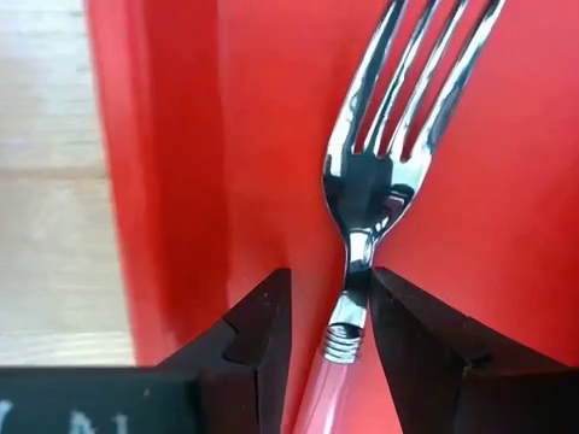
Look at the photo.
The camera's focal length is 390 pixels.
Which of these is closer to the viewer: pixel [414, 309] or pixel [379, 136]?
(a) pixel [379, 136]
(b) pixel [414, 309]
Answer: (b)
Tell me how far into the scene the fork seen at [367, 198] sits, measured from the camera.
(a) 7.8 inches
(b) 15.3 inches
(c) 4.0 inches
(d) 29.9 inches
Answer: (c)
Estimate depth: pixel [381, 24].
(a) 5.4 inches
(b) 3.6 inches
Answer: (b)
